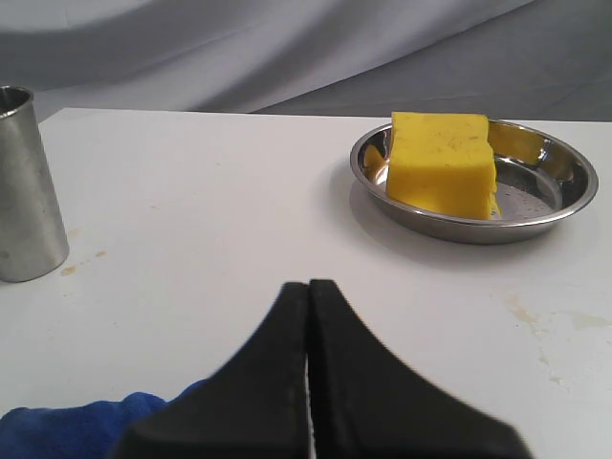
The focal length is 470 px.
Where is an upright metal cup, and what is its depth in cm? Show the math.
Position in the image: (23, 186)
Edge pixels: (34, 114), (34, 278)
Apparent size = 278 - 114 = 164 px
Real size ≈ 14.1 cm
Distance from the camera = focal length × real size / apparent size = 470 × 14.1 / 164 = 40.4 cm
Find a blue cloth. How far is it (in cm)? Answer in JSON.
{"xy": [76, 431], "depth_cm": 25.5}
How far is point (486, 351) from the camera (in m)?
0.329
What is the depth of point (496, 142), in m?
0.556
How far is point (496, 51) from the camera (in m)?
1.061
